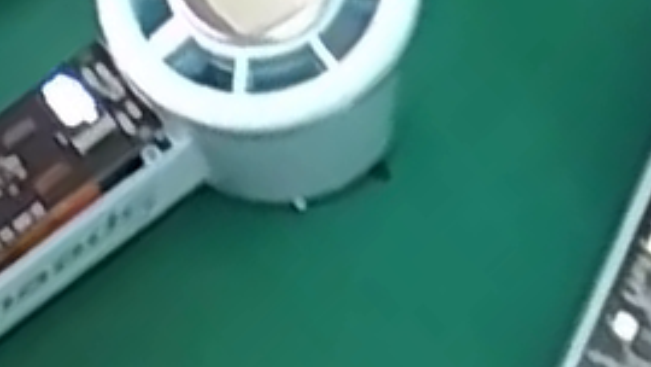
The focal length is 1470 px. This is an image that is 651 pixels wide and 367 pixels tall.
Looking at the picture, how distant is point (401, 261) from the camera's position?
30.7 centimetres

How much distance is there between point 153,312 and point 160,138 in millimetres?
45

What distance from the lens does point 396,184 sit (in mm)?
313

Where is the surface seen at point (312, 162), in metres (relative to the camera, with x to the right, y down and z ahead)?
(-0.003, -0.004, 0.299)

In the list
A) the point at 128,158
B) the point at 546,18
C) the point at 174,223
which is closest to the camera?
the point at 128,158

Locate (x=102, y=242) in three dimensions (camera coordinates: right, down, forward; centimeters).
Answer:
(-4.3, 1.1, 28.2)

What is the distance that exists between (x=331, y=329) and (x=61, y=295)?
55 millimetres

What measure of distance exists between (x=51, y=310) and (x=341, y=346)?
0.059m

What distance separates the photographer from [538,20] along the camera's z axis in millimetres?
340

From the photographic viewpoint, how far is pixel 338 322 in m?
0.303

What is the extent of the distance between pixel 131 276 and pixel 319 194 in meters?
0.042

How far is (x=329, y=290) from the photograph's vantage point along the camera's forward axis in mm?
303

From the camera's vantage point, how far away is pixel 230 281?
0.300m

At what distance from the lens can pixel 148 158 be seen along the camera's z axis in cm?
27.0

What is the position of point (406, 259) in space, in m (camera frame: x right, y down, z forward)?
(0.016, 0.016, 0.307)

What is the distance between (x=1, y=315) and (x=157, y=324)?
0.034m

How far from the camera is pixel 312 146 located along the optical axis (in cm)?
29.7

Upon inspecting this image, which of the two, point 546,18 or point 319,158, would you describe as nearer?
point 319,158

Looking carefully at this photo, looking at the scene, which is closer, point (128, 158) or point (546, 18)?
point (128, 158)

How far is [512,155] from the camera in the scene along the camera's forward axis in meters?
0.321

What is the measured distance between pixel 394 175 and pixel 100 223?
69mm

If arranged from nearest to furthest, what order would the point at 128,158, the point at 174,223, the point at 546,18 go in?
the point at 128,158 < the point at 174,223 < the point at 546,18

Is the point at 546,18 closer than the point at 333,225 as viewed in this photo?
No
